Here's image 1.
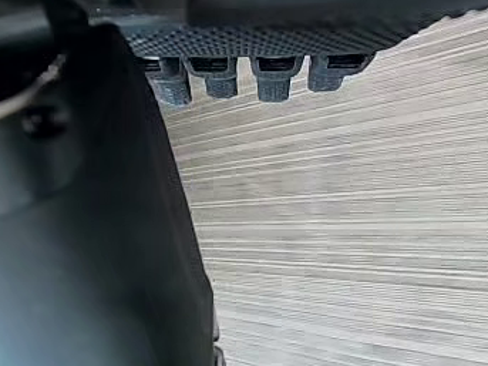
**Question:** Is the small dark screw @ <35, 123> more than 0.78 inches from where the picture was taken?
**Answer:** yes

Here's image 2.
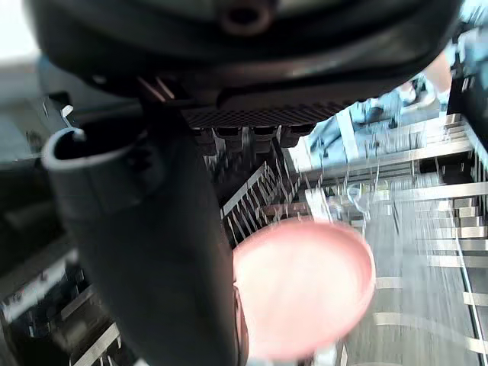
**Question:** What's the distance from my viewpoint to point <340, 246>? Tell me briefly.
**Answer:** About 12.1 inches from the camera.

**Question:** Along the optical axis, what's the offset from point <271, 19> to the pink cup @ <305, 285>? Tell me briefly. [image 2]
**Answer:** I'd say 9.9 inches.

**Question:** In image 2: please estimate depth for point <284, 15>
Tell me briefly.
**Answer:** I'd estimate 1.5 inches.

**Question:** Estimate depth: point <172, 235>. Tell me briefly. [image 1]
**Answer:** It's about 2.4 inches away.

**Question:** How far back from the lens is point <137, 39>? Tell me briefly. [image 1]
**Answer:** Around 3.4 inches.

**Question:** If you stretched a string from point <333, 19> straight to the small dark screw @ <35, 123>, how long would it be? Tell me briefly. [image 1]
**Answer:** Straight line: 1.9 inches.

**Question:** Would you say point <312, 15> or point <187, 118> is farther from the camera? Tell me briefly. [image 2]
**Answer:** Point <187, 118> is further.

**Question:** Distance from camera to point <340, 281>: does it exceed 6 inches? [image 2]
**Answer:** yes

